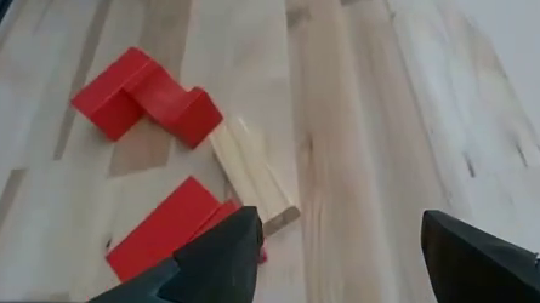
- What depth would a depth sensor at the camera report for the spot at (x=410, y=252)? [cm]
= 18.5
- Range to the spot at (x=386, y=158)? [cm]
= 21.8
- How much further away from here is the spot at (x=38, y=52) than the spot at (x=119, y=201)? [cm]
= 13.4
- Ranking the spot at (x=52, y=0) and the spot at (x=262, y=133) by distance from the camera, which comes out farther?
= spot at (x=52, y=0)
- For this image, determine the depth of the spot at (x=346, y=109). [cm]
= 24.5
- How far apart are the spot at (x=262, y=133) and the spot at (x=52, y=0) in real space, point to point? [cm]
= 33.6
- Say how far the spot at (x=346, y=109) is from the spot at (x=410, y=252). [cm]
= 9.8
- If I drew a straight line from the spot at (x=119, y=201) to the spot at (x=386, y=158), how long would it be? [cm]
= 17.1
